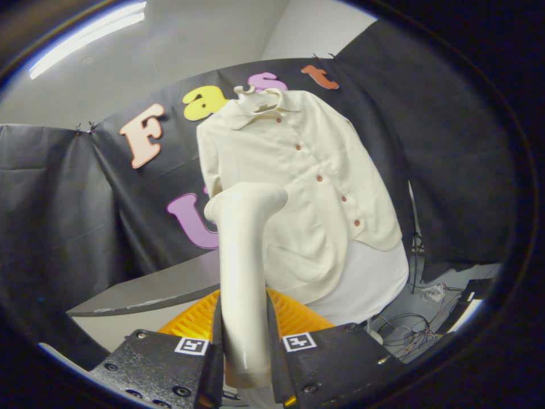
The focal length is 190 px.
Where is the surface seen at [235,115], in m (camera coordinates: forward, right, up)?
(0.429, -0.087, 0.268)

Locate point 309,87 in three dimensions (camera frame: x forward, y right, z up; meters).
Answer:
(0.851, 0.242, 0.761)

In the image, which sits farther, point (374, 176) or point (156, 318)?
point (374, 176)

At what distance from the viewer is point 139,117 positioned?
0.66 meters

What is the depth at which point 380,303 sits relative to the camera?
0.39 m

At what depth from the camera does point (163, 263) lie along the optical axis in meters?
0.66

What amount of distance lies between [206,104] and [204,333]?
97.8 cm

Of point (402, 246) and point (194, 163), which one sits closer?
point (402, 246)

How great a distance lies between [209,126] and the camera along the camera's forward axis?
17.22 inches

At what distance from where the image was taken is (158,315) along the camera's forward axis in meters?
0.20

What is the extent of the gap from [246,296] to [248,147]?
1.296 feet

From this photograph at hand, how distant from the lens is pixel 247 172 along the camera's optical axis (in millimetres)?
416

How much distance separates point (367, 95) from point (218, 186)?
115.4cm

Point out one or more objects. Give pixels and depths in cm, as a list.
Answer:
- steamer (241,272): 11.9 cm

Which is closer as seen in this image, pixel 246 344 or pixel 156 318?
pixel 246 344

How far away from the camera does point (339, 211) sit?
1.368 ft

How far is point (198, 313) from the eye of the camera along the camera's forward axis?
0.301ft

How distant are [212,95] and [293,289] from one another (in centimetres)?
100.0
